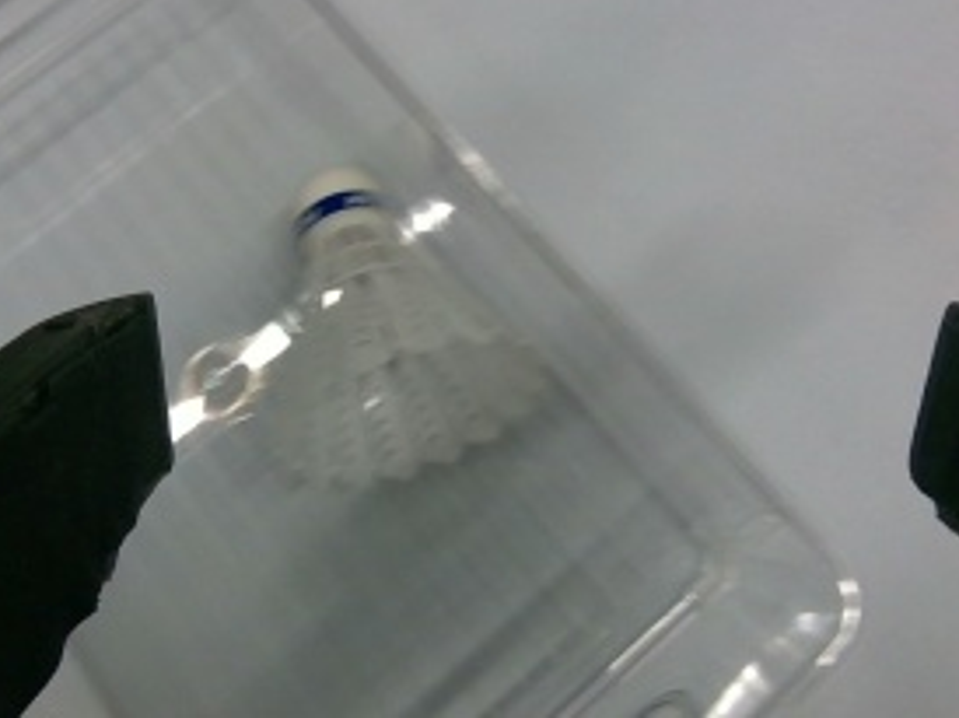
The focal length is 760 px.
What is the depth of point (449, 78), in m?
0.234
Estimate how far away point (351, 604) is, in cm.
19.8
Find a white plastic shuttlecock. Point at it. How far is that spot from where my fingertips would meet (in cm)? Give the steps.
Where the fingertips would meet: at (533, 348), depth: about 11.4 cm
White plastic shuttlecock: at (390, 376), depth: about 21.2 cm
Forward = object depth - fingertip depth = 21.2 - 11.4 = 9.8 cm
Right of the fingertips: about -3.2 cm
Down from the fingertips: about 1.4 cm
Distance = sqrt(forward^2 + right^2 + down^2) = sqrt(9.8^2 + (-3.2)^2 + 1.4^2) = 10.4 cm
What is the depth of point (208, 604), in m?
0.200
